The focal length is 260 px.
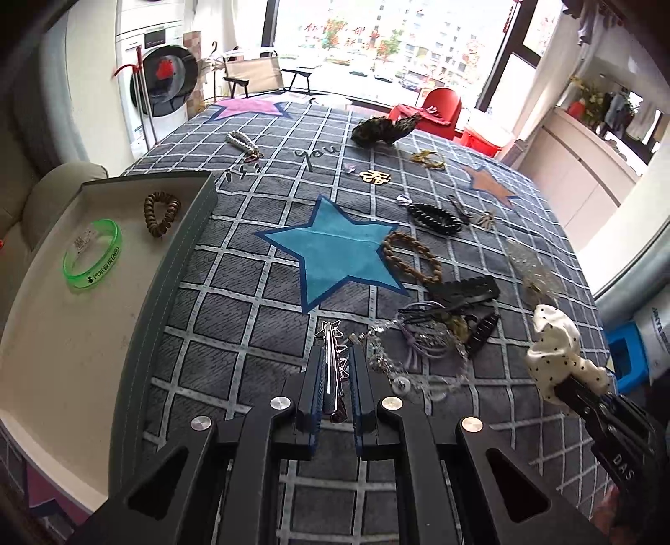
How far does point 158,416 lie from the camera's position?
123mm

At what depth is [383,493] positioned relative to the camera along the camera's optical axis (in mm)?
122

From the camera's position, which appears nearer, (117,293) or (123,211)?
(117,293)

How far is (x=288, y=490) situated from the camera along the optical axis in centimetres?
11.7

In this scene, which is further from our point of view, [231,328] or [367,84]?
[367,84]

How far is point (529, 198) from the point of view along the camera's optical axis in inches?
15.98

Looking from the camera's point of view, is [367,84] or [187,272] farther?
[367,84]

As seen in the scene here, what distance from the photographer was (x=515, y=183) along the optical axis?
16.76 inches

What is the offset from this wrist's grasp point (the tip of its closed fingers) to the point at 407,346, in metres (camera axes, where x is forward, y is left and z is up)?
(0.053, -0.052, -0.009)

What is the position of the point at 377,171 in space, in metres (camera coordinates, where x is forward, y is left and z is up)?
(0.313, -0.052, 0.152)

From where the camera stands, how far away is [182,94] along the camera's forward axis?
1097 mm

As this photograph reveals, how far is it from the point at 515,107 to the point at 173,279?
231.0 cm

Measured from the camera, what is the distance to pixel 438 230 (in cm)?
26.2

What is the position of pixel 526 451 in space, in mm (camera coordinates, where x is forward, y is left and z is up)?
(142, -161, -140)

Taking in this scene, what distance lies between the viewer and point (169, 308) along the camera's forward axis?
0.162m

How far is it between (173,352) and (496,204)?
0.444 metres

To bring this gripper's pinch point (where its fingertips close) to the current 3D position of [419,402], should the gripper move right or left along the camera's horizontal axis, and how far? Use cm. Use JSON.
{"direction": "right", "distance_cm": 5.6}

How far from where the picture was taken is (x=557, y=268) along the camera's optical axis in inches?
11.36

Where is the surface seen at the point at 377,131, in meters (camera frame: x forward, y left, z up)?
(0.329, -0.059, 0.228)

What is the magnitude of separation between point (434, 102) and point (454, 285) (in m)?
1.798

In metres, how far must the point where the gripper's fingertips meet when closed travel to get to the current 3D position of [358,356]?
0.027

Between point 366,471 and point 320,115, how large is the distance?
0.528m

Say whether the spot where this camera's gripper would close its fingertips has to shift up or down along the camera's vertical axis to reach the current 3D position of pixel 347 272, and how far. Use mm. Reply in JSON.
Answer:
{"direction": "up", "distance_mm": 46}

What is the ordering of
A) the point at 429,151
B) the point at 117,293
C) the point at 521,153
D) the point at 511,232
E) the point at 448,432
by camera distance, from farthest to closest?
the point at 521,153 > the point at 429,151 > the point at 511,232 > the point at 117,293 > the point at 448,432

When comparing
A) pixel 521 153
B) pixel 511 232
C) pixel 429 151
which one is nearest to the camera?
pixel 511 232

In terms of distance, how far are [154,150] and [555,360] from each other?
1.751 ft

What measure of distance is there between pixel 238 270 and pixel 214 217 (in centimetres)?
7.3
